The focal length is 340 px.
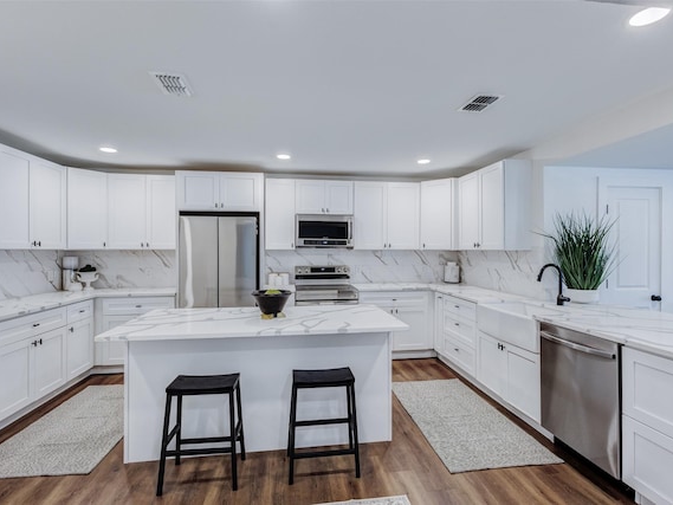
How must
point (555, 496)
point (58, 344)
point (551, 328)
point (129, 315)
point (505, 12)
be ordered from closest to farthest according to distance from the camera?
point (505, 12) → point (555, 496) → point (551, 328) → point (58, 344) → point (129, 315)

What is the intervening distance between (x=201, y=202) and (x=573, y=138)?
3907 millimetres

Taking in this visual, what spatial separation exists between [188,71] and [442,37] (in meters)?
1.42

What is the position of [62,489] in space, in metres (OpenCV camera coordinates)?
(-1.65, 1.42, 2.03)

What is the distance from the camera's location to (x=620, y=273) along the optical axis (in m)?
3.40

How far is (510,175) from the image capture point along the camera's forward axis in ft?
11.4

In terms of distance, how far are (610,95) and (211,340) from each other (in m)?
3.17

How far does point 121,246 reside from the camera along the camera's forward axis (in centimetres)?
415

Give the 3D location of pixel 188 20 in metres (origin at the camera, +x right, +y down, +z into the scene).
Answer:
(-0.67, -1.05, 1.53)

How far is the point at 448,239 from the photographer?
4.48 m

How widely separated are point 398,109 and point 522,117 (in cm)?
102

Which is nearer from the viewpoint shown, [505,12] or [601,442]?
[505,12]

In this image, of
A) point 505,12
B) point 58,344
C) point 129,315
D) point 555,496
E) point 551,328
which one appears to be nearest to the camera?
point 505,12

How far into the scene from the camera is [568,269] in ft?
10.3

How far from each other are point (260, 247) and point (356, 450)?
2684mm

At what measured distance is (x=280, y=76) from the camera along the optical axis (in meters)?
2.02

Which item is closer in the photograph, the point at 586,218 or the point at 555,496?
the point at 555,496

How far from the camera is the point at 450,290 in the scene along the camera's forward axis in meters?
4.16

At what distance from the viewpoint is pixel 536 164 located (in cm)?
343

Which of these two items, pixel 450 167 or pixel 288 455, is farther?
pixel 450 167

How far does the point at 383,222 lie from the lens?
4669 mm

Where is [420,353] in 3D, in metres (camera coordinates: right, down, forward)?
(1.12, 1.34, 4.51)

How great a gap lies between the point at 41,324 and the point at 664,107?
16.8 feet
